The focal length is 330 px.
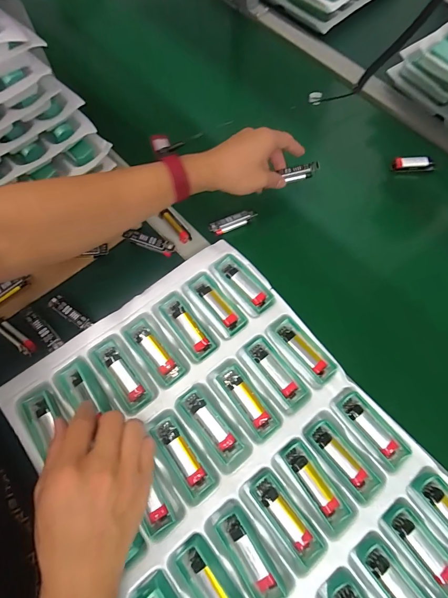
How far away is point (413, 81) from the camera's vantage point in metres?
0.537

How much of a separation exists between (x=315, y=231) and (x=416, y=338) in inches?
9.05

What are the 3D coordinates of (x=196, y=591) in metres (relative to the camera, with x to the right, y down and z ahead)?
(-0.025, 0.265, 0.295)

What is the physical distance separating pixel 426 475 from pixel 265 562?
185mm

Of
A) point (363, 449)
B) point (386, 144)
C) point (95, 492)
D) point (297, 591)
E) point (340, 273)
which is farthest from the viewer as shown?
point (386, 144)

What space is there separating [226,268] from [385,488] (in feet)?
0.966

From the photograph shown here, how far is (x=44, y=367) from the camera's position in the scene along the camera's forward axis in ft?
1.192

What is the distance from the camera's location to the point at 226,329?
389mm

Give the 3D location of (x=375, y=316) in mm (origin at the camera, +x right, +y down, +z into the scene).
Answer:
(247, 29, 530)

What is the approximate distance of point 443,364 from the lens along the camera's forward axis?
477mm

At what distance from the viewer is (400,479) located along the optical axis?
0.331 meters

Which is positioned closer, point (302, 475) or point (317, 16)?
point (302, 475)

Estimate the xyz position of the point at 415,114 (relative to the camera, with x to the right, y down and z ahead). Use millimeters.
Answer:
(336, -323, 571)

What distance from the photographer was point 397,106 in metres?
0.583

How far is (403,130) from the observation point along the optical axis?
1.959 ft

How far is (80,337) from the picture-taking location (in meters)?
0.377

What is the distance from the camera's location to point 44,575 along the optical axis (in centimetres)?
22.1

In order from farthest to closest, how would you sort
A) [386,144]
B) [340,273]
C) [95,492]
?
1. [386,144]
2. [340,273]
3. [95,492]

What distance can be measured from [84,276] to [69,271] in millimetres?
19

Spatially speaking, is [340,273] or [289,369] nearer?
[289,369]

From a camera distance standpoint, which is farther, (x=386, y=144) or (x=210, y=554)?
(x=386, y=144)

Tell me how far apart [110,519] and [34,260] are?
0.768 feet

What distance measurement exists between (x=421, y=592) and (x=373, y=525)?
0.207 feet
